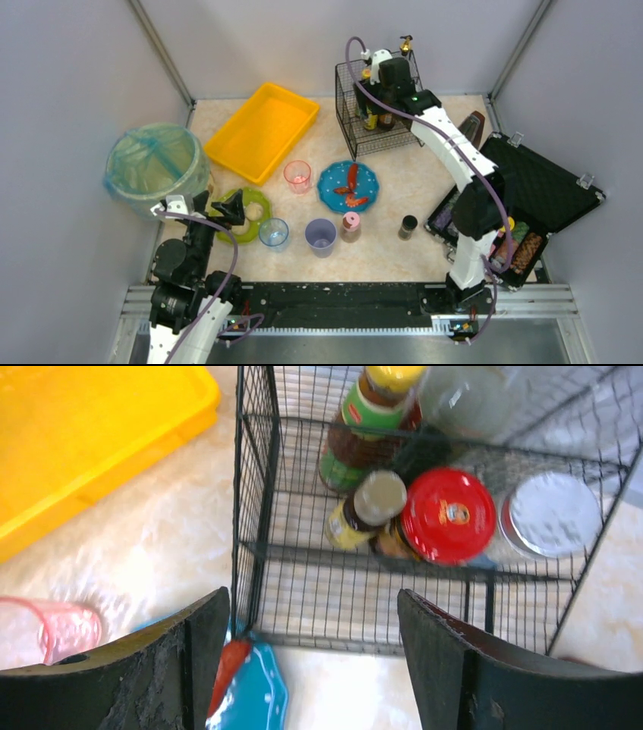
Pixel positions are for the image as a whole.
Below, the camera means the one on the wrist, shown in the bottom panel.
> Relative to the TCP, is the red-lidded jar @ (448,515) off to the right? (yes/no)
yes
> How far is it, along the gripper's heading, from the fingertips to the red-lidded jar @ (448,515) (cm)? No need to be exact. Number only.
8
